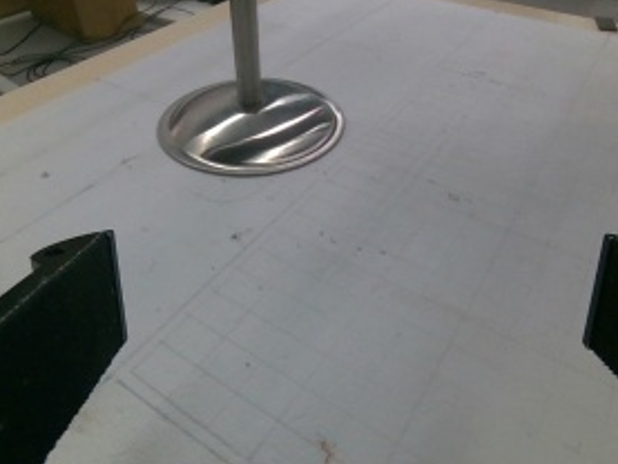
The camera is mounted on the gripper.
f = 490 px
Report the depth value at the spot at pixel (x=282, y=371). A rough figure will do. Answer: around 23 cm
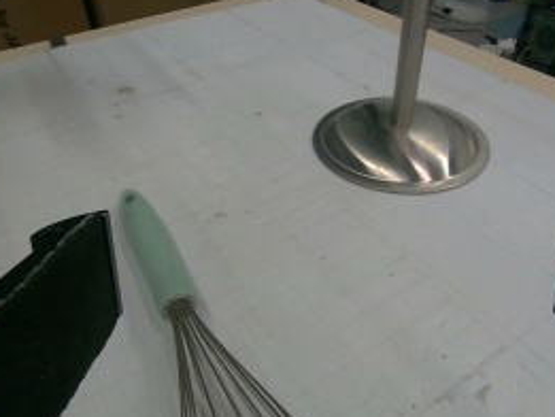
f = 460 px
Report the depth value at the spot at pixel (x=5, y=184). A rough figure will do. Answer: around 38 cm
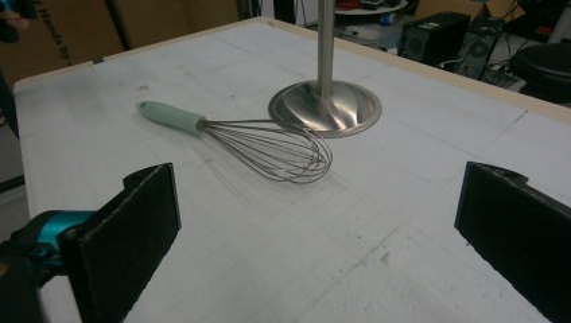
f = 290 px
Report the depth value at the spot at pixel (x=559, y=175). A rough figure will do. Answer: around 27 cm
